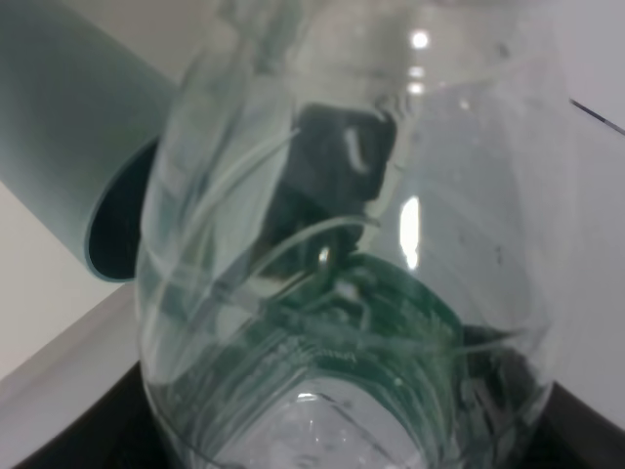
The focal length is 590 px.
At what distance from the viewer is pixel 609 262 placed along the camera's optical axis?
1.448 feet

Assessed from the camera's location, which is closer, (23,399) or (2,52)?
(2,52)

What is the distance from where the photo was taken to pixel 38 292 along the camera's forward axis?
1.214ft

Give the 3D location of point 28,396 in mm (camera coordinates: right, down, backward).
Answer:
(-202, 114, -425)

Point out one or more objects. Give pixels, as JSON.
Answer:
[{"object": "bottle", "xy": [353, 293]}]

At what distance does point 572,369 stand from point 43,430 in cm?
40.4

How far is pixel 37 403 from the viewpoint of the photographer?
17.28 inches

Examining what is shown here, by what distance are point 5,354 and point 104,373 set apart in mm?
126

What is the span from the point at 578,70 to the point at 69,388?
0.446 meters

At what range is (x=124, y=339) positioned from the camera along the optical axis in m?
0.492

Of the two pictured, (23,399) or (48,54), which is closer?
(48,54)

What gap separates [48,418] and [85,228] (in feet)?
1.072

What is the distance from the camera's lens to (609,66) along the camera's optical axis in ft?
1.350

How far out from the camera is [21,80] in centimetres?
21.3

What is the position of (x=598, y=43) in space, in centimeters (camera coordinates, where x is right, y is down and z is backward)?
(19.1, -12.9, -40.5)

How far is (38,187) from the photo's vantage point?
20.8 centimetres

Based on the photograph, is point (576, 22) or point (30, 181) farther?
point (576, 22)

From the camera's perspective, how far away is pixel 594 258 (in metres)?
0.445
